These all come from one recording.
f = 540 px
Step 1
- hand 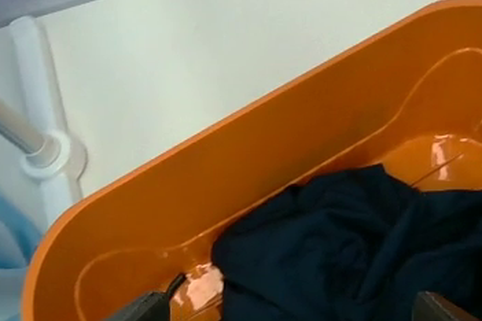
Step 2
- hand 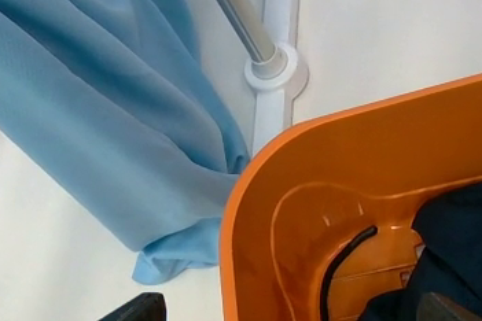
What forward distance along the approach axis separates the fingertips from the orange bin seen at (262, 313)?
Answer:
8.8 centimetres ahead.
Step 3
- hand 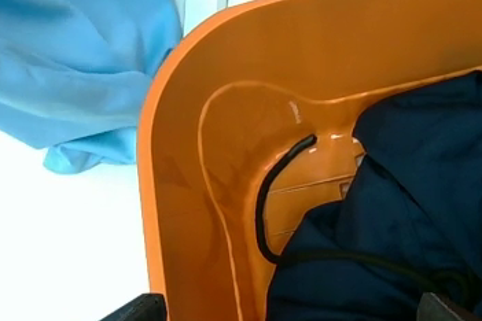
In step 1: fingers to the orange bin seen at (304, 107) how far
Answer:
I'd put it at 24.8 centimetres.
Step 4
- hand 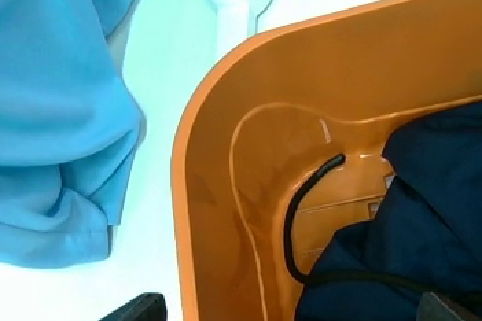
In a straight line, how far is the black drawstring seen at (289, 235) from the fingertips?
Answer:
I estimate 24.5 centimetres.
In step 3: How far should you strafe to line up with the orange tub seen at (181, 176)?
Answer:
Roughly 5.9 centimetres left.
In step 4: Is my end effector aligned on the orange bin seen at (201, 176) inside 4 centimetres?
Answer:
No
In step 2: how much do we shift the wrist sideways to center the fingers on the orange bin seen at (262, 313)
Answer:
Looks like 1.7 centimetres left.
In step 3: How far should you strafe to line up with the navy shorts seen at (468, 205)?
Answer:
That's 10.3 centimetres right.
